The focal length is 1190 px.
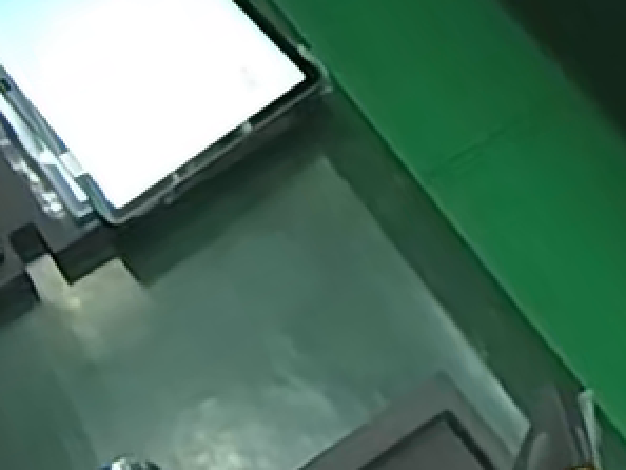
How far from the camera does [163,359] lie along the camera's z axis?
770mm

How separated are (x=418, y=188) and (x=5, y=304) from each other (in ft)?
0.918

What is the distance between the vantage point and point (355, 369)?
2.446ft

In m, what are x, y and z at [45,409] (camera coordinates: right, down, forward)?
(-0.175, 0.115, 0.768)

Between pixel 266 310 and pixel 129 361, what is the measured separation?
96mm

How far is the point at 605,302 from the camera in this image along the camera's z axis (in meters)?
0.751

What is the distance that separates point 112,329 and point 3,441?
0.102 metres

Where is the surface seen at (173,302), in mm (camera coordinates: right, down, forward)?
(-91, 44, 774)

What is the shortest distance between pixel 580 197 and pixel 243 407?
25.7cm

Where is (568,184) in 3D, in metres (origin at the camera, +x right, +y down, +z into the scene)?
(0.166, -0.033, 0.784)

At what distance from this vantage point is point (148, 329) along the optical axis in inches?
30.40

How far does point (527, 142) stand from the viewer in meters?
0.799

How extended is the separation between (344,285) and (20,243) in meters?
0.213

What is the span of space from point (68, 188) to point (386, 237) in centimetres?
20.8

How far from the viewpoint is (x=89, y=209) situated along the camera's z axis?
0.744 meters

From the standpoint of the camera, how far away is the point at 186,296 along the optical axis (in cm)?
77.4

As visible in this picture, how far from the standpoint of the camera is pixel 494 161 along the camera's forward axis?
0.787 m

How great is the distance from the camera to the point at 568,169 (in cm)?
78.8
